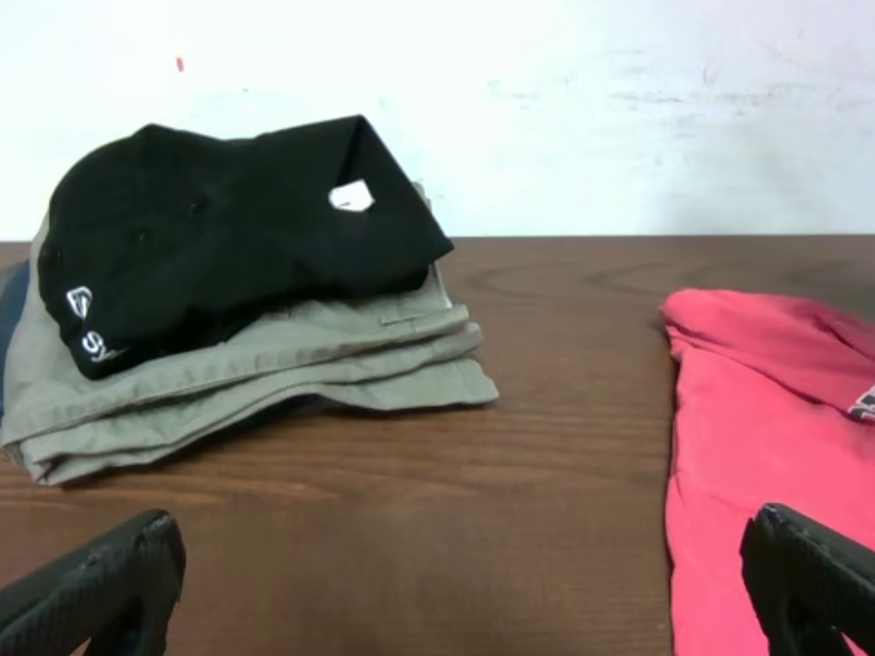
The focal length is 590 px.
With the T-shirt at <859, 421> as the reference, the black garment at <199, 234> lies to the left in the picture.
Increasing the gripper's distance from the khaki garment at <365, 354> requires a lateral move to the right.
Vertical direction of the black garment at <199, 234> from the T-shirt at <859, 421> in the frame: up
